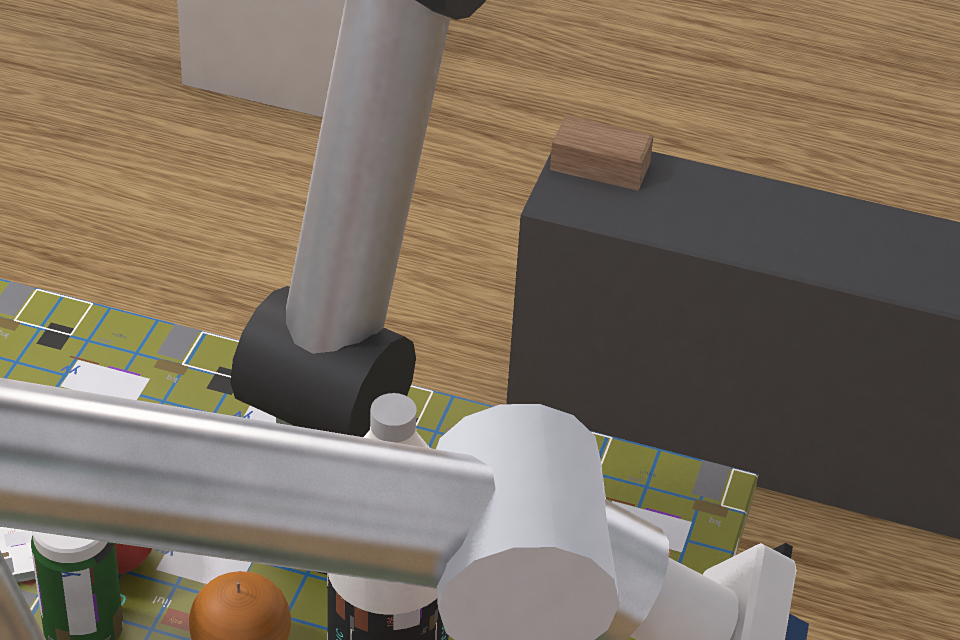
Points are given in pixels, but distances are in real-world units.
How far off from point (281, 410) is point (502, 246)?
1.665m

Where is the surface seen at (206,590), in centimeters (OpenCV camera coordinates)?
(-20.4, 20.2, 160.4)

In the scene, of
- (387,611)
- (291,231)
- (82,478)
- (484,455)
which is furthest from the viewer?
(291,231)

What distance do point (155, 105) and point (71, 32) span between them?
0.254 metres

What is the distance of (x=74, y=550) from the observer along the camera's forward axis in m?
1.548

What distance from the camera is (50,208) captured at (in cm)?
329.4

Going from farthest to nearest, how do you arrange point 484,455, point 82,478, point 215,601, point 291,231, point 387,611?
point 291,231
point 215,601
point 387,611
point 484,455
point 82,478

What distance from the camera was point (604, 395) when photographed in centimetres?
290.3

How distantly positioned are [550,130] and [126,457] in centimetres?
250.8

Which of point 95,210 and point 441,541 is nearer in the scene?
point 441,541

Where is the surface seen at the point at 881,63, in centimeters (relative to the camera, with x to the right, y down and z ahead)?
(68.7, -43.9, 367.2)

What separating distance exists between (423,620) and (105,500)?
50.1 centimetres

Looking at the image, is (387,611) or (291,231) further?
(291,231)

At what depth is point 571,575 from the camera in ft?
3.549

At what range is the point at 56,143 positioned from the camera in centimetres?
341.1

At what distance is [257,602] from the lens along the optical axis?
1.591 metres

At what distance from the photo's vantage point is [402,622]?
1485 millimetres

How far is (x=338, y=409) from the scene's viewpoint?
1.599 meters

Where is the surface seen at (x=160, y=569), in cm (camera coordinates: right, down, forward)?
(-25.3, 19.7, 169.9)

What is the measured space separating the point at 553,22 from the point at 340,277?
2.203 m

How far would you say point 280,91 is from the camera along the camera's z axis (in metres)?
3.478

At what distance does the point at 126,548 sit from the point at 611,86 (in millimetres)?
2075

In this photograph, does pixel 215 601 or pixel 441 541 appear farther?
pixel 215 601
